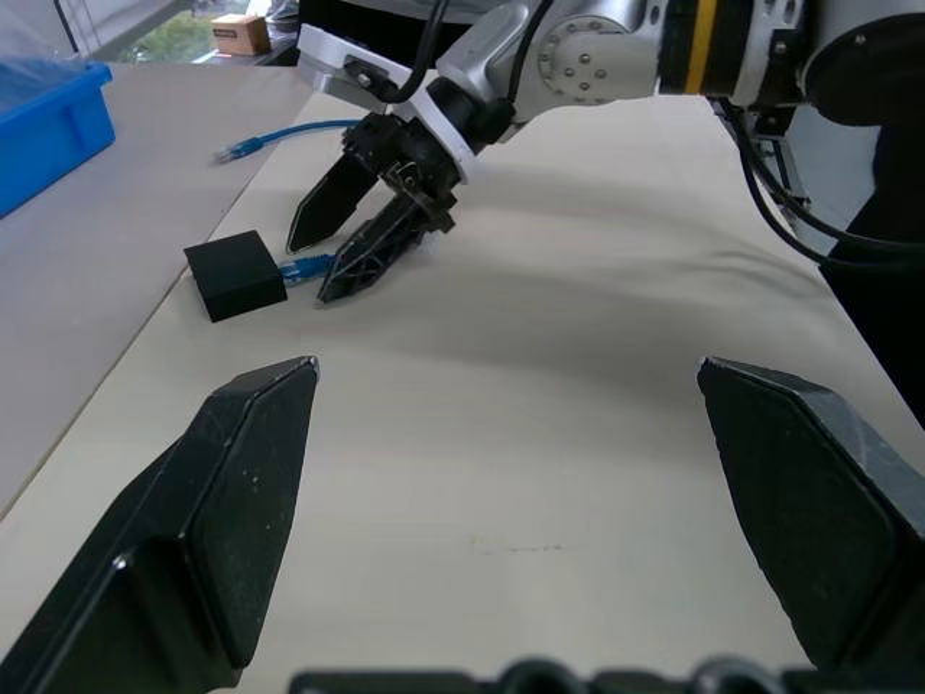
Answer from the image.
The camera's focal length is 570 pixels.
A gripper closing on the small black box needs an opening of about 4.2 cm.
In this image, the depth of the small black box is roughly 31.9 cm.
